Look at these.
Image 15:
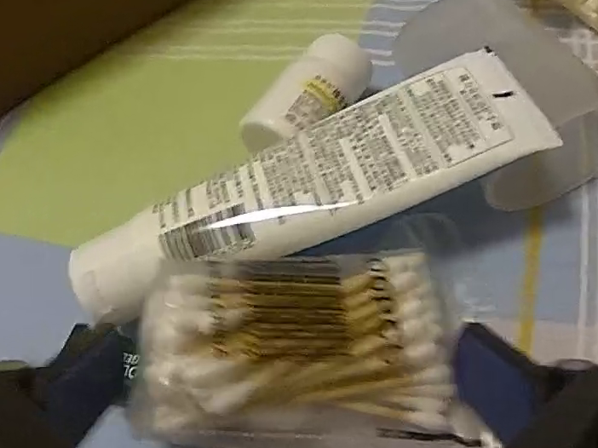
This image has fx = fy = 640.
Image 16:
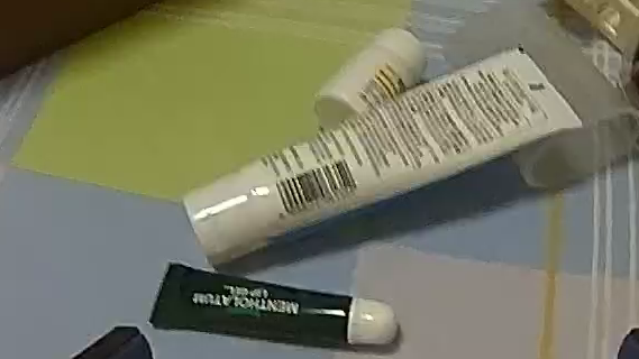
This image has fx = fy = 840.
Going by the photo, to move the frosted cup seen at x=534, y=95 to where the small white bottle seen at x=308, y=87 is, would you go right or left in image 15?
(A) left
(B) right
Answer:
A
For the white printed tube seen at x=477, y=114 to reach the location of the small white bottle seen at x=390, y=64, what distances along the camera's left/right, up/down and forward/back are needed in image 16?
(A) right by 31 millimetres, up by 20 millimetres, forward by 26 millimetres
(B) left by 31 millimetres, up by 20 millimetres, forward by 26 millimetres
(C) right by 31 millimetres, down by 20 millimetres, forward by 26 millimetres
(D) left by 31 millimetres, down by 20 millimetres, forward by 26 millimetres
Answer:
B
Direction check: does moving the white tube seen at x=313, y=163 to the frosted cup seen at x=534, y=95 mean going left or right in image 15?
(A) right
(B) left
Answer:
A
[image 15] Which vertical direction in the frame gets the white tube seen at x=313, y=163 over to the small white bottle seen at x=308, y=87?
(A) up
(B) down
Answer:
A
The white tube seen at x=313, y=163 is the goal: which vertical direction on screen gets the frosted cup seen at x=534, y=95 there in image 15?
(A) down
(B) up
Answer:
A
